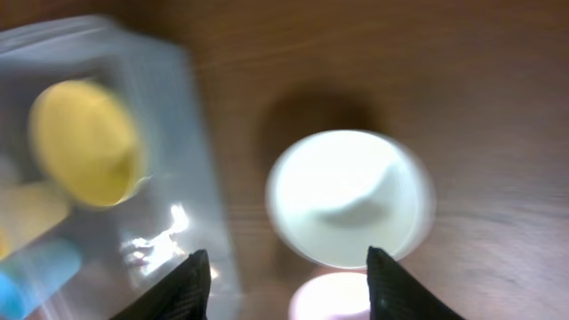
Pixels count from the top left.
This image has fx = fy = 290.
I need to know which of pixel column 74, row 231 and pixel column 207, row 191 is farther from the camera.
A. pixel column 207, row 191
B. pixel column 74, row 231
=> B
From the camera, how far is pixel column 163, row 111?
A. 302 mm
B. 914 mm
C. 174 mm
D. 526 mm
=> A
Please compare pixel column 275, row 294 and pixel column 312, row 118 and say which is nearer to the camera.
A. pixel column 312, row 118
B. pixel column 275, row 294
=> A
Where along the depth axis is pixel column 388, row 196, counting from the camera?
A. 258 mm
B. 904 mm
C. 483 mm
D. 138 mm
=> A
